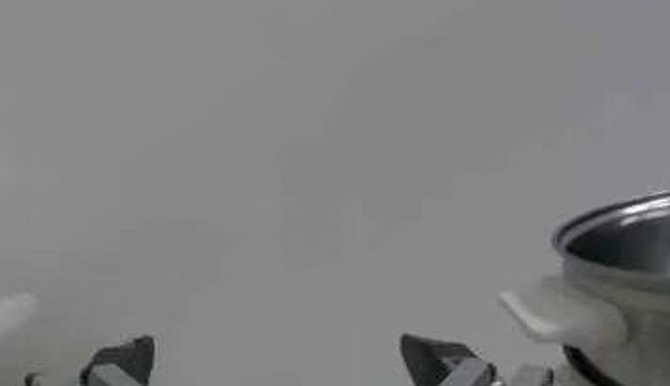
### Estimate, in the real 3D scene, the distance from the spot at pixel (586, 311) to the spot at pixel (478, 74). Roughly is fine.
37 centimetres

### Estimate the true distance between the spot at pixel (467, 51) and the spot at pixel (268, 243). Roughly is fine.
29 centimetres

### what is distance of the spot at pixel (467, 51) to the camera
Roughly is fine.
67 centimetres

